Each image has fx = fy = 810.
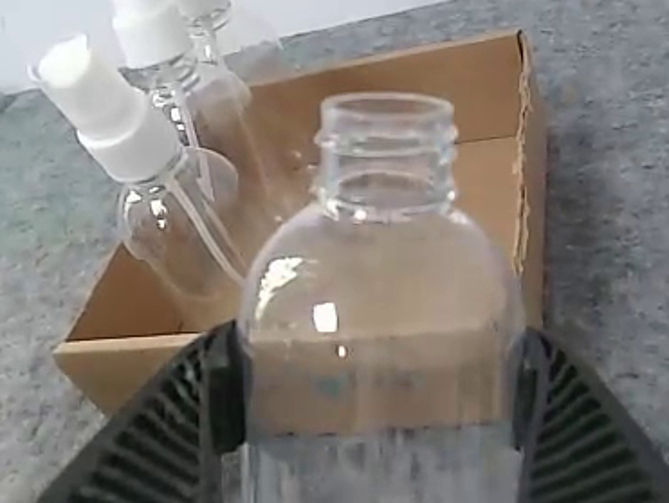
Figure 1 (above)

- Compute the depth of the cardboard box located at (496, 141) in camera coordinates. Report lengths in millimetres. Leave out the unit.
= 360
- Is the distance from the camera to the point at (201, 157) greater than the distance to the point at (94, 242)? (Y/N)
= N
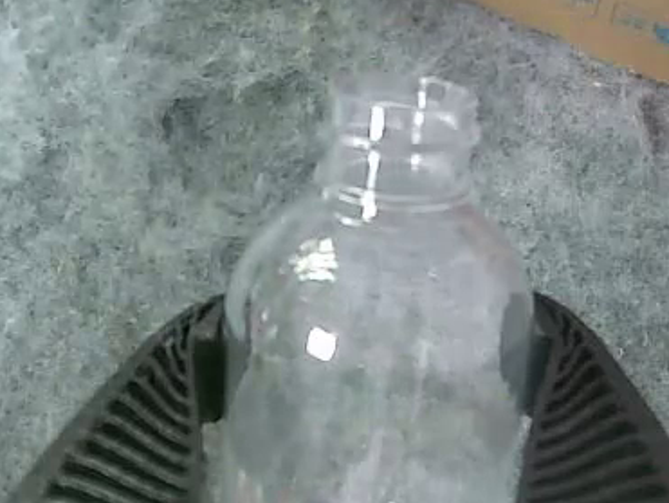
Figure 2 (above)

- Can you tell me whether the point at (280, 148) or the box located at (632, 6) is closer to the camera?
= box located at (632, 6)
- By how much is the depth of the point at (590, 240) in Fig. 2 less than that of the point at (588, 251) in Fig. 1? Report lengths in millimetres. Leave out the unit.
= 90
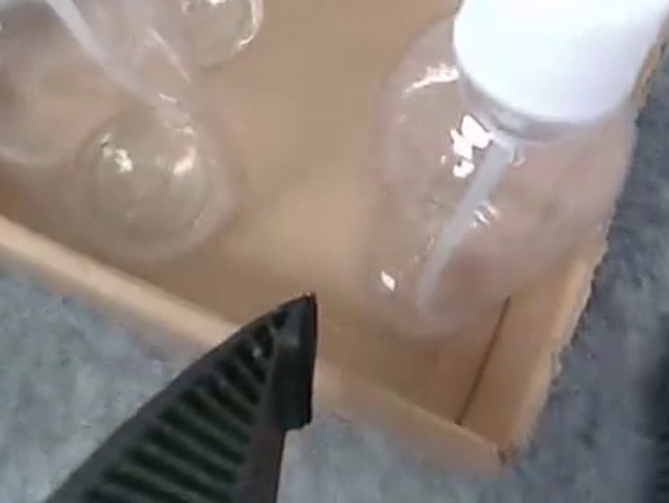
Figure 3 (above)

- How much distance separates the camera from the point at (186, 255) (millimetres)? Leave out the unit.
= 214
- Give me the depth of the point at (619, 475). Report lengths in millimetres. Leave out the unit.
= 196
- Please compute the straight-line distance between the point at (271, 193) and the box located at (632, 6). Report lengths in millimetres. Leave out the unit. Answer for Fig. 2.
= 107
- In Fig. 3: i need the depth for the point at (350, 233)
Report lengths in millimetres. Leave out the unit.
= 217
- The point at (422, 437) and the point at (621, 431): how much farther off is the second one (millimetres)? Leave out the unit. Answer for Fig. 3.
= 52
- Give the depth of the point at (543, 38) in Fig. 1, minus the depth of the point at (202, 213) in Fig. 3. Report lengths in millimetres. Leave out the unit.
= 199
